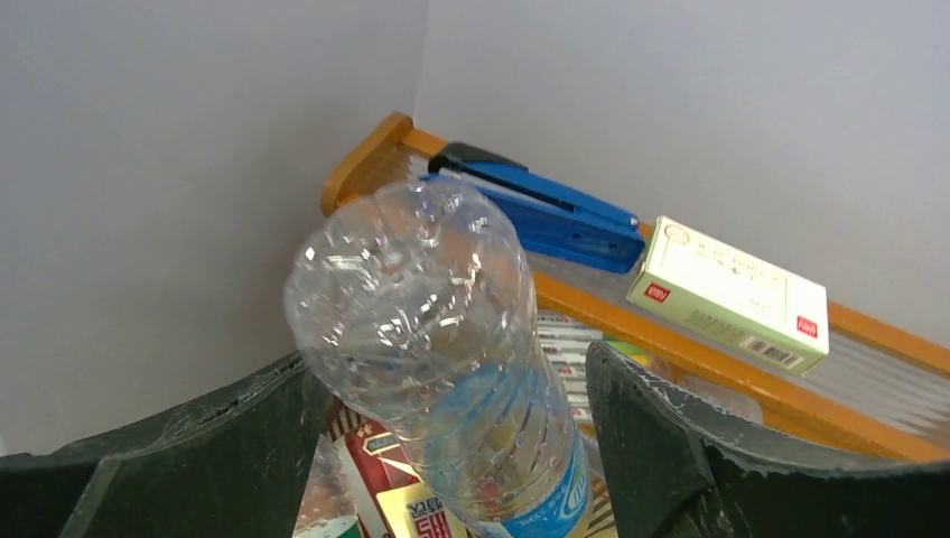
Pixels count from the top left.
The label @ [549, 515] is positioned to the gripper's right.
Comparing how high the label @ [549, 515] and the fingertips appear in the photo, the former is lower.
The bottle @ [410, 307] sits 50 millimetres from the gripper's fingertips.
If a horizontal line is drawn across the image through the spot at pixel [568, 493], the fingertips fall above it.
